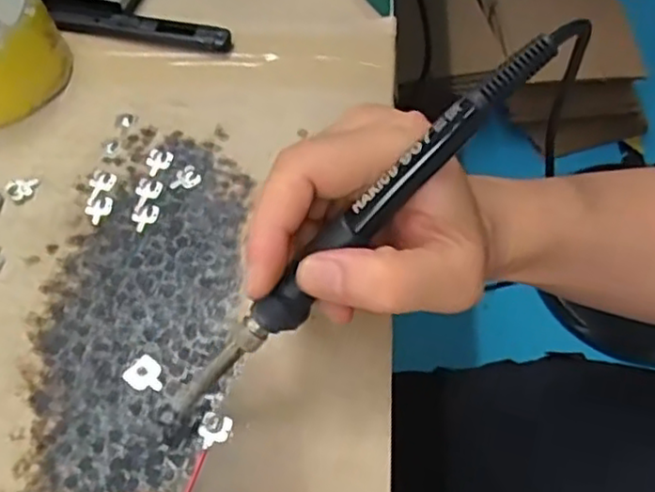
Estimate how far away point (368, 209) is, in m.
0.24
